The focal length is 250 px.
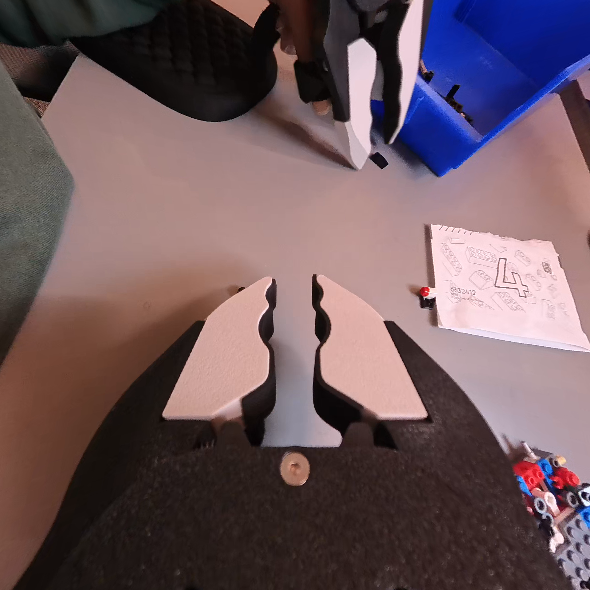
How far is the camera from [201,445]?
59 millimetres

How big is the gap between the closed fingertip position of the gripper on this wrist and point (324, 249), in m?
0.068

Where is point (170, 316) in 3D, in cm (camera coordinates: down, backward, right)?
(1.4, -16.3, -8.2)

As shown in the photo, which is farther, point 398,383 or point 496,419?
point 496,419

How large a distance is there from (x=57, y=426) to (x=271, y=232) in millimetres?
175

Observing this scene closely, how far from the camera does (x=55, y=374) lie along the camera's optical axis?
0.464 ft

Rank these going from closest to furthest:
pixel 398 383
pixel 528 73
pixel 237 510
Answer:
1. pixel 237 510
2. pixel 398 383
3. pixel 528 73

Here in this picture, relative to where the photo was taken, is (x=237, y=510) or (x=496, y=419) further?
(x=496, y=419)

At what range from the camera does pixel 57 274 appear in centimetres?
15.8

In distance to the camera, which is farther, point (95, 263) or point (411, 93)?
point (411, 93)

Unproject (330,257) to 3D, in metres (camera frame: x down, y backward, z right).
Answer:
(-0.030, -0.199, 0.029)

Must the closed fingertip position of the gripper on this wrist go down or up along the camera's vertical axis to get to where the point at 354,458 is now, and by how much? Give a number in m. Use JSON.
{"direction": "down", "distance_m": 0.042}

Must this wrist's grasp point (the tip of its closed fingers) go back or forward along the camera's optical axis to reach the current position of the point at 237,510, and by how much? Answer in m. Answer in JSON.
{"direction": "back", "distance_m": 0.100}

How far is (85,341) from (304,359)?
0.135 metres

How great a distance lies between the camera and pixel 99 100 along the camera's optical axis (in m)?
0.206

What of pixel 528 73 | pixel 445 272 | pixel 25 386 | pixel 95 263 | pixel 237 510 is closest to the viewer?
pixel 237 510

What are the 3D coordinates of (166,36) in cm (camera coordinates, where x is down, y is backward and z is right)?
(-22.5, -21.6, -11.2)

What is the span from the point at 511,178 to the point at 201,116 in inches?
12.79

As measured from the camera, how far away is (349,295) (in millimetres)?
110

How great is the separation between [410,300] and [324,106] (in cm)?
17.1

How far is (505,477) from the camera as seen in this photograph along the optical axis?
5.2cm

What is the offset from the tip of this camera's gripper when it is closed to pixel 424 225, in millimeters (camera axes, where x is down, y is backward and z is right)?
(-56, -83, 119)

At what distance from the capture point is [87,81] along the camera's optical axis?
20.9 centimetres

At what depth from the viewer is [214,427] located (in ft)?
0.206

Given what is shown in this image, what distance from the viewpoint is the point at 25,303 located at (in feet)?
0.480

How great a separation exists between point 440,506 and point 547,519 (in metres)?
0.184

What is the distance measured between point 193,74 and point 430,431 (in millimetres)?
291
